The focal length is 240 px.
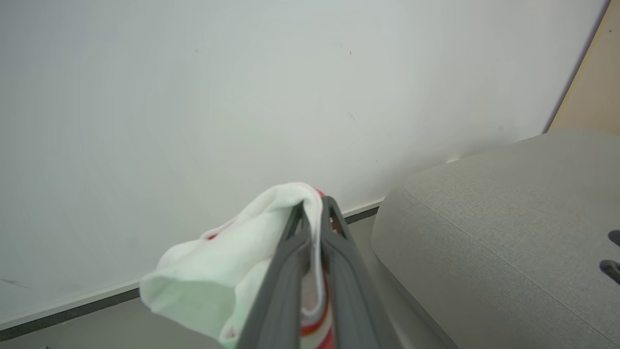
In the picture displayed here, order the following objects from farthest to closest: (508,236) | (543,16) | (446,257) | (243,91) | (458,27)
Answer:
1. (543,16)
2. (458,27)
3. (243,91)
4. (446,257)
5. (508,236)

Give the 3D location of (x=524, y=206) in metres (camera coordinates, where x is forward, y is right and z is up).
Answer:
(0.464, 0.434, -0.043)

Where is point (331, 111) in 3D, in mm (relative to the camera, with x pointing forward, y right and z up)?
(662, 58, 206)

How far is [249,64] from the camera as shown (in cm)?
51.6

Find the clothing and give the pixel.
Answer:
[208, 271]

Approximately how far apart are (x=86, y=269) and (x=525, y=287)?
37.49 inches

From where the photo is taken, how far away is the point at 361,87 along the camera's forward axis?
66.4 cm

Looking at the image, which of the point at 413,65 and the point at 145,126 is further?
the point at 413,65

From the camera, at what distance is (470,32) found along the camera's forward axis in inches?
28.58

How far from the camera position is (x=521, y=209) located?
0.459m

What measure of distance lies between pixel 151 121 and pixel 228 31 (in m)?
0.247

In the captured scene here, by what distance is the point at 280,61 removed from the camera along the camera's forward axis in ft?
1.775

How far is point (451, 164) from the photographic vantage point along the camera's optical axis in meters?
0.640

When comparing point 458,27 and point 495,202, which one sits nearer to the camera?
point 495,202

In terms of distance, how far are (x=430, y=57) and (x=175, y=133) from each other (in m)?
0.748

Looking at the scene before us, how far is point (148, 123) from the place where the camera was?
0.490 m

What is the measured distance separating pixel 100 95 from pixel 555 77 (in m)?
1.748

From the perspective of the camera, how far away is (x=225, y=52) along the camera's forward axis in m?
0.486
